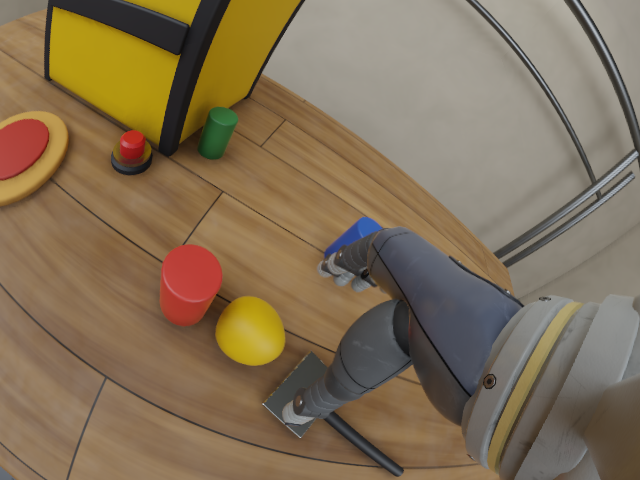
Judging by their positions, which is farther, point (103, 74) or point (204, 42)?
point (103, 74)

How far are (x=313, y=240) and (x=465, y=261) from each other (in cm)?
51.0

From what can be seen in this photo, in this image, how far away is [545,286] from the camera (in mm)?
2213

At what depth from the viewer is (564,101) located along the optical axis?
1.06 meters

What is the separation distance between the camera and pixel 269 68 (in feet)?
4.86

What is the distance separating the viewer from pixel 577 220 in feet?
4.71

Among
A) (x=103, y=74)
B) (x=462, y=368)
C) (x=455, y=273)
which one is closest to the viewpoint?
(x=462, y=368)

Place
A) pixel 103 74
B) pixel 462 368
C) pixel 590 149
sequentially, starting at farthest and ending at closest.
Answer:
pixel 590 149 > pixel 103 74 > pixel 462 368

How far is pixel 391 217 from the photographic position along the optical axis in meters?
0.57

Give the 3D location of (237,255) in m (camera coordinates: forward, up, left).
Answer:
(0.323, -0.019, 0.103)

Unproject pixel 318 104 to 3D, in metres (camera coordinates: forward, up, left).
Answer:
(1.610, 0.890, 0.010)

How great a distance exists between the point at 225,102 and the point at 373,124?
1.42m

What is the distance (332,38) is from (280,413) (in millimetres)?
1720

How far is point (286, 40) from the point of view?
132.5 centimetres

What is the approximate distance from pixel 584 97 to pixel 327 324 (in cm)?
214.2

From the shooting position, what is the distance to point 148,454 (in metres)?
0.15

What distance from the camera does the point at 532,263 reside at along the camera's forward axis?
208.5 cm

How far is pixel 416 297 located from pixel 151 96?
37.1cm

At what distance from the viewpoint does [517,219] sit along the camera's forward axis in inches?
71.53

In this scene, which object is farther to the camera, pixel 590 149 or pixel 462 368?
pixel 590 149

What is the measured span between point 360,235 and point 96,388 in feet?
1.13

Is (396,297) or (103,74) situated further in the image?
(103,74)

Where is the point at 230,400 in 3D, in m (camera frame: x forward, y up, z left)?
(0.228, -0.163, 0.091)
